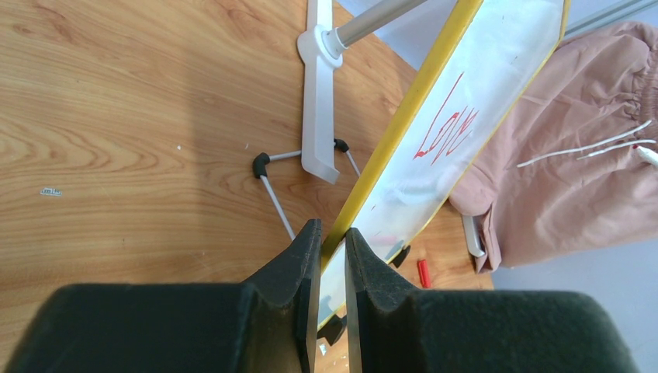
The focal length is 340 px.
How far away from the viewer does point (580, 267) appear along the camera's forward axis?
0.74 m

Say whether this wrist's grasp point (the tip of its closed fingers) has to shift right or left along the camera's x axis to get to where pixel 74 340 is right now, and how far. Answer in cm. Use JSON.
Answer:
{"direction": "left", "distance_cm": 2.4}

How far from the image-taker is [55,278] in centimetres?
16.5

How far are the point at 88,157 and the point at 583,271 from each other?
906mm

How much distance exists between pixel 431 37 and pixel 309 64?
17.60 inches

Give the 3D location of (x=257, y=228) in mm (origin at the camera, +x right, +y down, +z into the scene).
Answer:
(-64, 32, 276)

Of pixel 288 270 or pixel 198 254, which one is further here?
pixel 198 254

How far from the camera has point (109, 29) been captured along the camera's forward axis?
22.2 centimetres

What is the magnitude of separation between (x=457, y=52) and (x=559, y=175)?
0.65 m

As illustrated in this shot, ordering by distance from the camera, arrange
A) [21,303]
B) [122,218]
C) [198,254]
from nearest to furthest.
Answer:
[21,303] → [122,218] → [198,254]

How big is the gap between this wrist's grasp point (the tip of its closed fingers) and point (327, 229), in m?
0.20

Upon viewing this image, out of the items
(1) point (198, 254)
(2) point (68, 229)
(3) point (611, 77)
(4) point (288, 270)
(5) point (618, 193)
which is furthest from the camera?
(5) point (618, 193)

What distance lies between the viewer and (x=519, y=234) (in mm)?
718

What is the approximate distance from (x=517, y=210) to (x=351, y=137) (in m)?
0.46

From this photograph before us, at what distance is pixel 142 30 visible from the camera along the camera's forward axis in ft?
0.79

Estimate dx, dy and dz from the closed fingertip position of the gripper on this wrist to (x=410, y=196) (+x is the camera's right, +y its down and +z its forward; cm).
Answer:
(4.6, -1.4, 5.4)

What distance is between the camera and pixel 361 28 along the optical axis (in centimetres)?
37.7

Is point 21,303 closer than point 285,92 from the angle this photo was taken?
Yes

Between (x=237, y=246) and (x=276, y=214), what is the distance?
52mm

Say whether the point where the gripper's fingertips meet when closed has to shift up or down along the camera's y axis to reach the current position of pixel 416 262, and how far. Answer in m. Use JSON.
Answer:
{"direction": "down", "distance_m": 0.088}

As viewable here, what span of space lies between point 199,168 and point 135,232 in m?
0.07

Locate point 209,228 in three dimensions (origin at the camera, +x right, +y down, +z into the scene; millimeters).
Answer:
(-90, 27, 242)

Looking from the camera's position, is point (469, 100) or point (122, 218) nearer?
point (469, 100)

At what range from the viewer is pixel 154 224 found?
21.1cm

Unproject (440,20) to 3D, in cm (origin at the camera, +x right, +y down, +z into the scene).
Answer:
(21.3, -34.1, 67.0)

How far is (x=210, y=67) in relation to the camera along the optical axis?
0.931 ft

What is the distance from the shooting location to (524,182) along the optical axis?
674 millimetres
